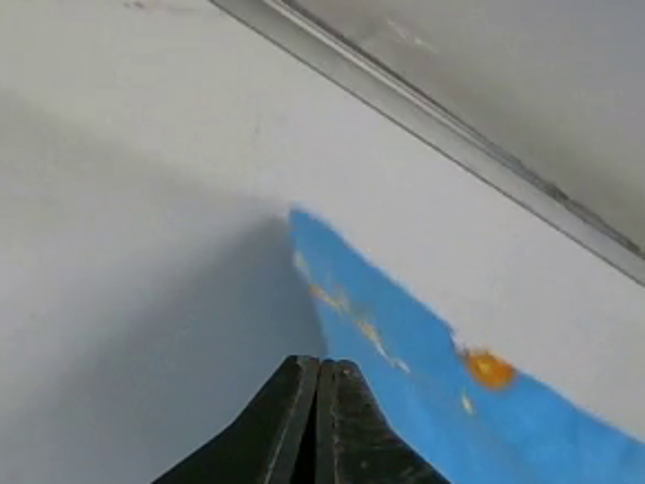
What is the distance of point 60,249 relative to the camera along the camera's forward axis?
43.2cm

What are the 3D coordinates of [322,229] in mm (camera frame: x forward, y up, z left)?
(517, 7, 0)

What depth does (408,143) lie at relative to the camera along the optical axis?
580mm

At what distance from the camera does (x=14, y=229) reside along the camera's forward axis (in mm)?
424

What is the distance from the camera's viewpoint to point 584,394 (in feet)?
1.918

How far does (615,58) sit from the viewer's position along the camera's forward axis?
0.537 metres

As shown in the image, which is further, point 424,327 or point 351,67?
point 351,67

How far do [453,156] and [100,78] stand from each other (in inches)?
9.64

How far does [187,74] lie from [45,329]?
0.174 metres

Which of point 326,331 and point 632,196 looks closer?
point 326,331

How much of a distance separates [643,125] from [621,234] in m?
0.126

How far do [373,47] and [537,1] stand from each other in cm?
11.6

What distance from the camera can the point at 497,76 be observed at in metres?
0.578

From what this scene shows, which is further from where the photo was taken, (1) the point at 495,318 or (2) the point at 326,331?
(1) the point at 495,318

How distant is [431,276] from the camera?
0.550 m

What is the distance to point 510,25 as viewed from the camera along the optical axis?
0.539m

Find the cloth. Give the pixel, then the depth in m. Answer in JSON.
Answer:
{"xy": [521, 427], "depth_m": 0.517}

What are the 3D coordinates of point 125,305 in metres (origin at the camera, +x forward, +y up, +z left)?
(0.439, -0.032, 0.099)
